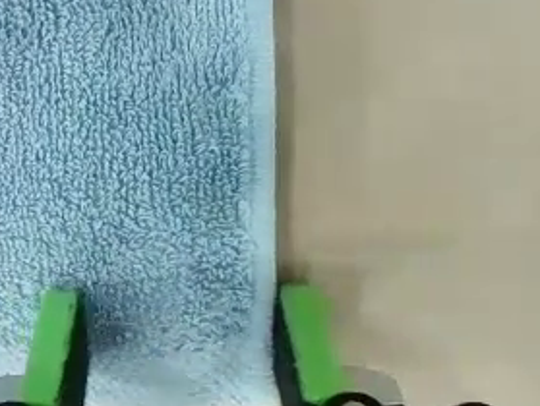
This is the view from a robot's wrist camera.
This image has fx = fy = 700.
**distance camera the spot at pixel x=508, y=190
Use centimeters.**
15.0 cm

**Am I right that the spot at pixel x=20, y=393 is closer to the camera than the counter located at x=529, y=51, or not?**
yes

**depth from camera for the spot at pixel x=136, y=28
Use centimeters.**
13.3 cm

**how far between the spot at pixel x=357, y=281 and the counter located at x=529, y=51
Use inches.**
2.5 in

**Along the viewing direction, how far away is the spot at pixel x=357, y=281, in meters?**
0.156 m

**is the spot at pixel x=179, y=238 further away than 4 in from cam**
yes

